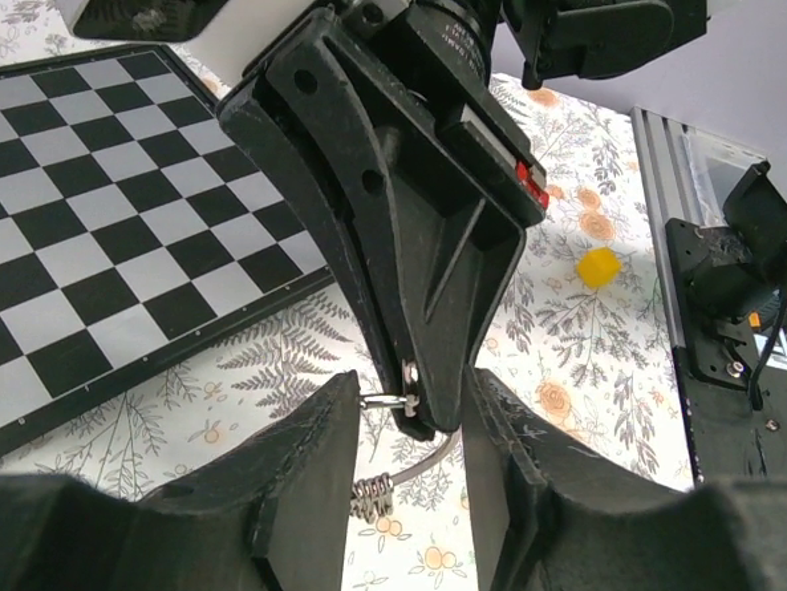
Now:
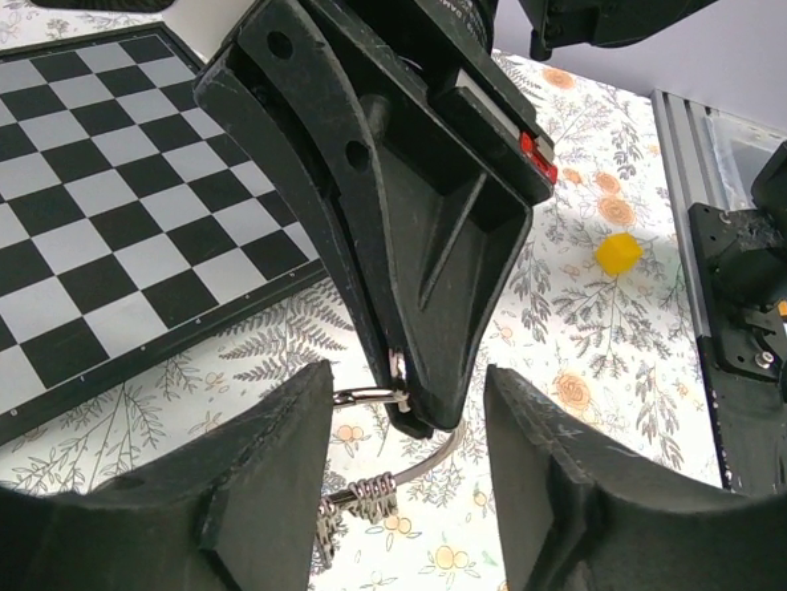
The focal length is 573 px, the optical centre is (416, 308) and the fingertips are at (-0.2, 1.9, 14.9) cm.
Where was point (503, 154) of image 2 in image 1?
[501, 182]
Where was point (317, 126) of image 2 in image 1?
[336, 155]
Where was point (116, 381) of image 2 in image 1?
[118, 391]
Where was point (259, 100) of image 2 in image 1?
[281, 128]
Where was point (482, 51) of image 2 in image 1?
[483, 86]
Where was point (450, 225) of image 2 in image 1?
[452, 245]
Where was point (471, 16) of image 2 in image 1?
[473, 53]
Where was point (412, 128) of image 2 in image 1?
[420, 157]
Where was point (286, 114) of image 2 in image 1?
[305, 142]
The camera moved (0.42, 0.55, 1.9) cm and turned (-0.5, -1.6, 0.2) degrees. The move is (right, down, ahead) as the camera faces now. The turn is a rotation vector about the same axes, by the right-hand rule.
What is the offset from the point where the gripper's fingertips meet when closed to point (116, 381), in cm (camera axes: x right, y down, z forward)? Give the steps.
In image 1: (118, 391)
Lens distortion: small
Corrected for the turn = (118, 391) rotated by (0.5, 1.6, -0.2) degrees = (139, 386)
Shift in x = 139 - 116 = 23 px
Pixels from centre = 139 - 416 = -277 px
Depth = (focal length * move right - pixels from centre * move ahead) / shift = (573 * 0.42 - (-277) * 1.9) / 23 = (240.66 - (-526.3)) / 23 = 766.96 / 23 = 33.3 cm
Right of the camera ~ -17.7 cm
Down from the camera ~ 4.3 cm
From the fingertips = (right, down, depth) - fingertips = (-17.7, 4.3, 33.3) - (-0.2, 1.9, 14.9) = (-17.5, 2.4, 18.4) cm
Is that point where the fingertips would close? no
